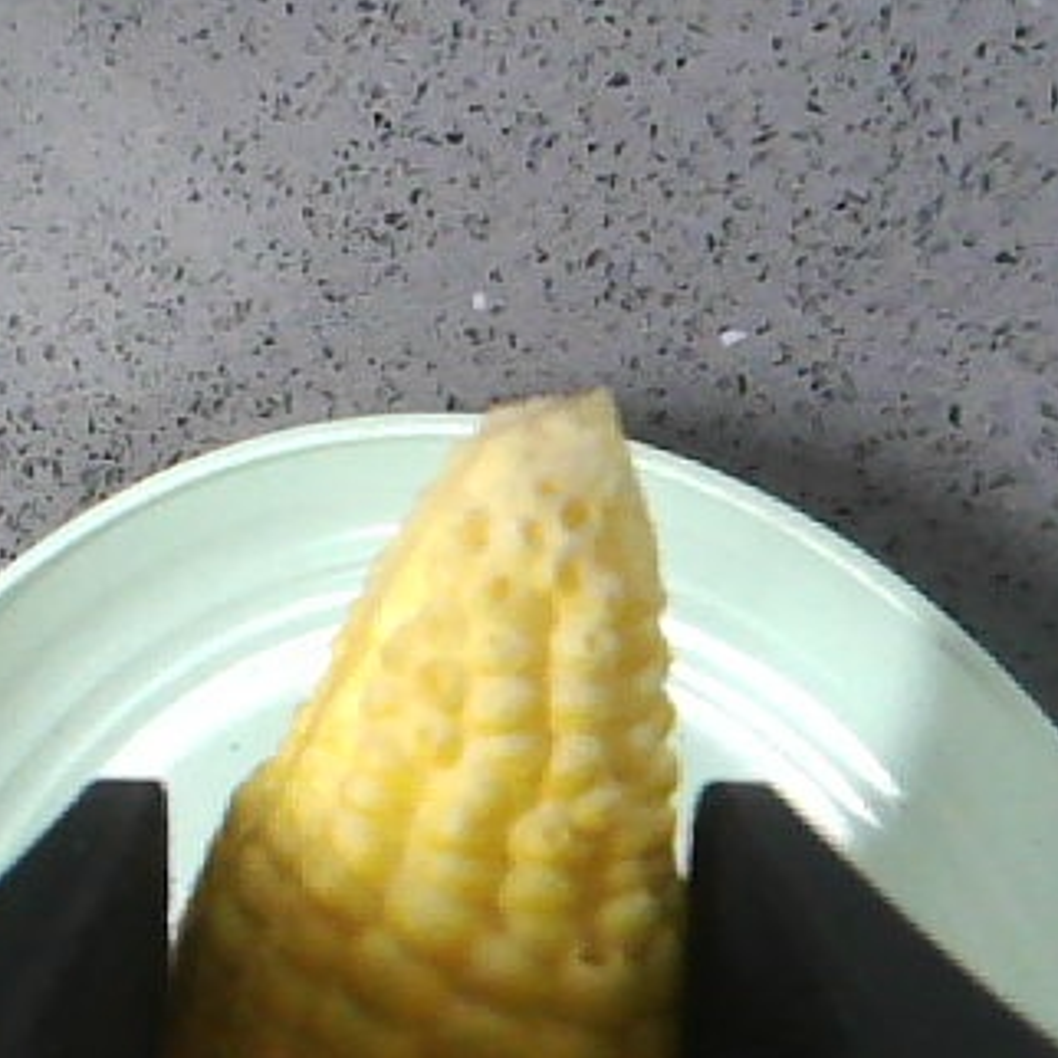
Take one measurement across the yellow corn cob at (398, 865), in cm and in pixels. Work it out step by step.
True span ≈ 3.3 cm
Edges: (212, 860), (675, 873)
Span in pixels = √((675 − 212)² + (873 − 860)²) = 463 px
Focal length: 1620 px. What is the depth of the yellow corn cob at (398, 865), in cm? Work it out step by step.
Depth = focal length × true span ÷ span in pixels = 1620 × 3.3 ÷ 463 = 11.5 cm
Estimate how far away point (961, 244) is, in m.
0.221
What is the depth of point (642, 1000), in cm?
11.2
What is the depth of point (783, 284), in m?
0.228
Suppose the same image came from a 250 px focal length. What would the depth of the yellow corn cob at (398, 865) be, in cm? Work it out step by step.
Depth = focal length × true span ÷ span in pixels = 250 × 3.3 ÷ 463 = 1.8 cm
